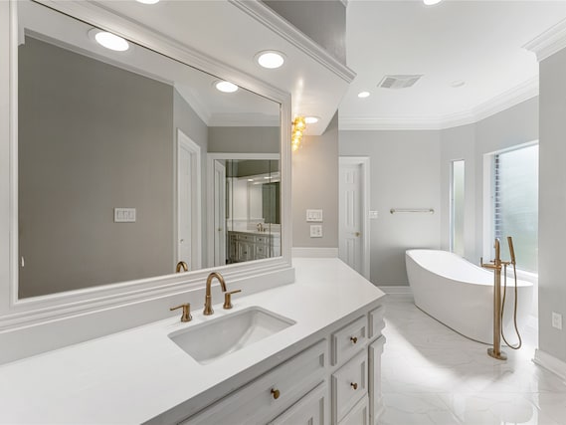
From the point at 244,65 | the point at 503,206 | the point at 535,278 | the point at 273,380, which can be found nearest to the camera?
the point at 273,380

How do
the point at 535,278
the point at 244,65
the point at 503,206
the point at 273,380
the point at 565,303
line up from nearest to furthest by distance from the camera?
the point at 273,380 → the point at 244,65 → the point at 565,303 → the point at 535,278 → the point at 503,206

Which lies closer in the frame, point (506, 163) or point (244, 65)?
point (244, 65)

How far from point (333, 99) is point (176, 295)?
151cm

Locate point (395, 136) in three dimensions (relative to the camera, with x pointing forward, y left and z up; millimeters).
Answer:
(4028, -1681, 1130)

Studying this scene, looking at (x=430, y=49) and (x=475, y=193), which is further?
(x=475, y=193)

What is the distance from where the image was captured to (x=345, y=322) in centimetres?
112

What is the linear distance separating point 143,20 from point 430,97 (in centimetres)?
331

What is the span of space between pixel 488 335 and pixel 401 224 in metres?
1.79

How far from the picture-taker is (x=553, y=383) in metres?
1.94

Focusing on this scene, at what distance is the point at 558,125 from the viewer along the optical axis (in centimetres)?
202

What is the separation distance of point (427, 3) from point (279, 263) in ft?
6.27

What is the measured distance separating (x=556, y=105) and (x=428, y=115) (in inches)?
78.1

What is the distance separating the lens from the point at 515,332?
8.31 feet

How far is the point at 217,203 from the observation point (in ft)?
4.59

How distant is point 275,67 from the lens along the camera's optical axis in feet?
4.54

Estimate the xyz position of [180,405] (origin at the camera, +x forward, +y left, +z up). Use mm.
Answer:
(598, 224, -423)

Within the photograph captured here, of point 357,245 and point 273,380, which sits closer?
point 273,380

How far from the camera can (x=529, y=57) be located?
2409 millimetres

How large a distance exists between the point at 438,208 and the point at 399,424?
10.3 feet

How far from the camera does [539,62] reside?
2.19 meters

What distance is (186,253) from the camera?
1247 millimetres

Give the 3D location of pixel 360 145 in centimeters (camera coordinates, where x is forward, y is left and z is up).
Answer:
(405, -117, 100)
